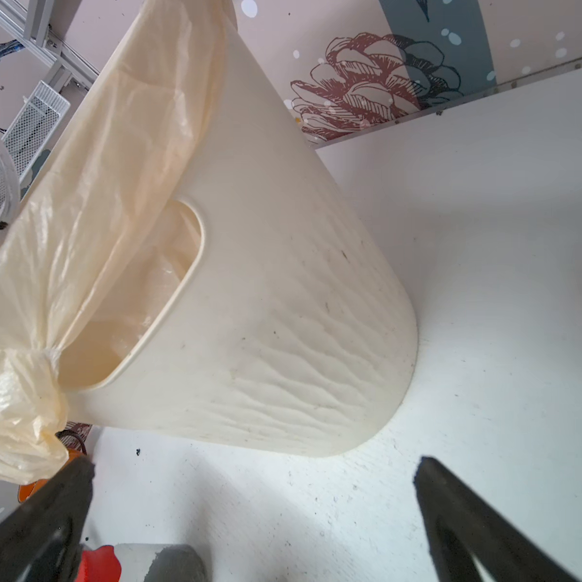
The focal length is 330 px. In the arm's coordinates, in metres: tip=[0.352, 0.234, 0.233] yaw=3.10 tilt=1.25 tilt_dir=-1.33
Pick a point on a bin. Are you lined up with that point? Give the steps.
Bin: pixel (262, 302)
Going straight down, the gripper lands at: (460, 535)
Gap right in the image ~ -0.009 m
Gap up in the image ~ 0.074 m
Image right, in the arm's axes = (cos(yaw), sin(yaw)) = (cos(3.10), sin(3.10)) = (-0.999, 0.042)
Image up, in the arm's axes = (-sin(yaw), cos(yaw)) = (-0.042, -0.999)
Move = gap right * image right + gap up * image up = -0.009 * (-0.999, 0.042) + 0.074 * (-0.042, -0.999) = (0.006, -0.074) m
Target = tip + move = (0.352, 0.234) + (0.006, -0.074) = (0.358, 0.160) m
Distance to move = sqrt(0.006**2 + (-0.074)**2) = 0.074 m
Lined up (within 0.02 m)? 0.074 >= 0.02, so no
